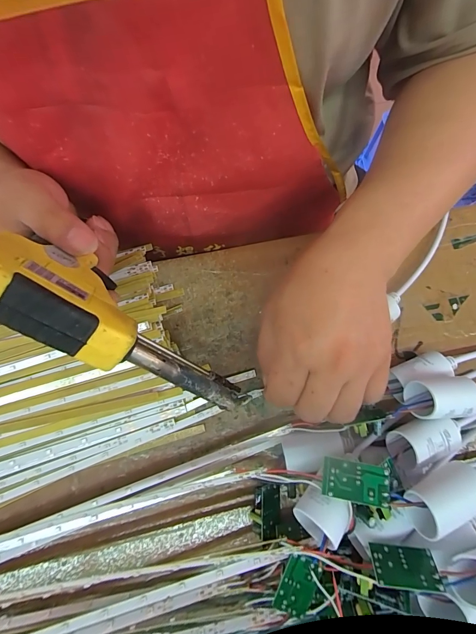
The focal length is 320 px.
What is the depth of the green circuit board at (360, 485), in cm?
18.8
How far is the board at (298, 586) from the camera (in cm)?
19.2
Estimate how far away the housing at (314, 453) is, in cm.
23.7
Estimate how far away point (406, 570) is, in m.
0.17
